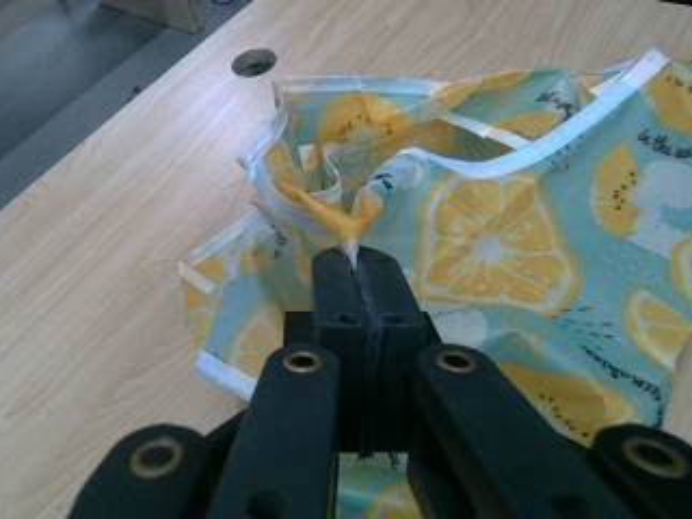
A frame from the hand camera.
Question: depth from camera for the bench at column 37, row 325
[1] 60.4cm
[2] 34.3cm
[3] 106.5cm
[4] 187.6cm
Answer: 2

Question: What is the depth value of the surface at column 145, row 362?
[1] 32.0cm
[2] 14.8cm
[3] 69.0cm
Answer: 1

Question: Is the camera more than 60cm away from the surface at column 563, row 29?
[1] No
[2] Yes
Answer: 1

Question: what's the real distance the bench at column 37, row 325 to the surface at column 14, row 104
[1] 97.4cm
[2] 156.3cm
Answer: 2

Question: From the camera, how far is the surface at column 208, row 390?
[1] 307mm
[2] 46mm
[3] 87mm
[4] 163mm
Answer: 1

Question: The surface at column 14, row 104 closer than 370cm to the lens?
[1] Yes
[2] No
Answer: 1

